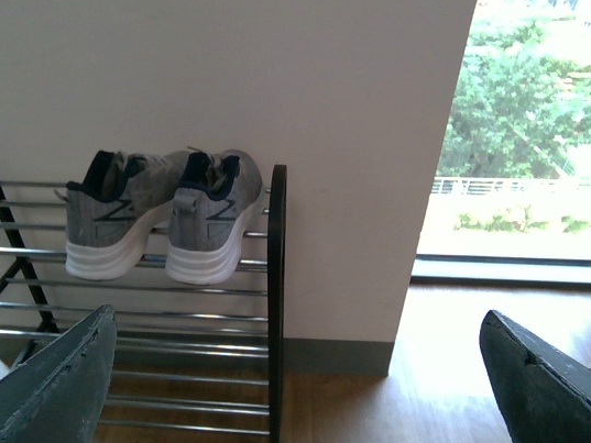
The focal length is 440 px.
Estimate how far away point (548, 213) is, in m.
1.291
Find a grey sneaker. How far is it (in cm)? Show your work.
Position in the image: (208, 228)
Opposite edges: (187, 281), (236, 151)
Size in the image = √((236 - 187)² + (281 - 151)²) = 139 px
True size ≈ 15.2 cm
Distance from the camera = focal length · true size / size in the image = 440 · 15.2 / 139 = 48.1 cm
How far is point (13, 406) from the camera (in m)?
0.067
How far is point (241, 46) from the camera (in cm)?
51.0
